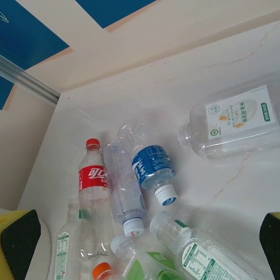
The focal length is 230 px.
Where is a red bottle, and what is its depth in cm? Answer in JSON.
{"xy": [92, 174], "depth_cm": 43.3}
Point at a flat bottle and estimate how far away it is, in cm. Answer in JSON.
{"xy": [241, 117], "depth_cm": 30.7}
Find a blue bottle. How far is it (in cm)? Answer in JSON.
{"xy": [152, 167], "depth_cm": 35.5}
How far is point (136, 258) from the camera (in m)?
0.31
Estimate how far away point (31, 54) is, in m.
0.64
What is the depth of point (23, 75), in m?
0.73
